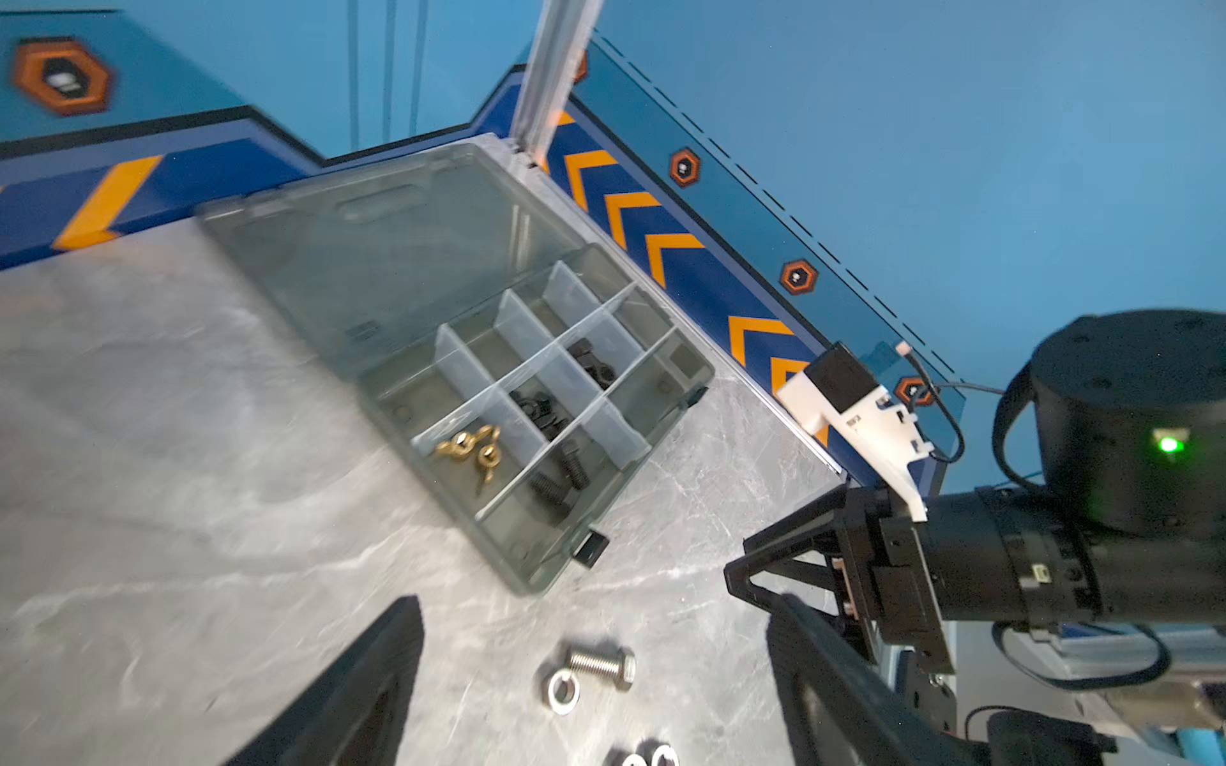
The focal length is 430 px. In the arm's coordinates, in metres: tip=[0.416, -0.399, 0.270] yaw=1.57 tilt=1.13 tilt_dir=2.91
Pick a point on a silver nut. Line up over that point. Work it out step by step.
Silver nut: at (564, 684)
Where the gripper would land: (434, 670)
Error right in the picture ≈ 0.091 m
Error up in the picture ≈ -0.007 m
Picture right, in the arm's axes = (cos(yaw), sin(yaw)) = (cos(1.57), sin(1.57)) = (0.001, 1.000)
Picture up, in the arm's axes = (-sin(yaw), cos(yaw)) = (-1.000, 0.001)
Move = error right × picture right + error up × picture up = 0.091 × (0.001, 1.000) + (-0.007) × (-1.000, 0.001) = (0.007, 0.091) m
Target = tip + move = (0.416, -0.399) + (0.007, 0.091) = (0.423, -0.308) m
Length of the move = √(0.007² + 0.091²) = 0.091 m
Lined up already (within 0.02 m)? 0.091 ≥ 0.02, so no
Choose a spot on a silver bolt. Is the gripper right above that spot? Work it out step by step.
Silver bolt: at (615, 666)
Where the gripper would land: (434, 670)
Error right in the picture ≈ 0.127 m
Error up in the picture ≈ 0.004 m
Picture right, in the arm's axes = (cos(yaw), sin(yaw)) = (cos(1.57), sin(1.57)) = (0.001, 1.000)
Picture up, in the arm's axes = (-sin(yaw), cos(yaw)) = (-1.000, 0.001)
Move = error right × picture right + error up × picture up = 0.127 × (0.001, 1.000) + 0.004 × (-1.000, 0.001) = (-0.004, 0.127) m
Target = tip + move = (0.416, -0.399) + (-0.004, 0.127) = (0.412, -0.272) m
Length of the move = √((-0.004)² + 0.127²) = 0.127 m
Lined up (within 0.02 m)? 0.127 ≥ 0.02, so no
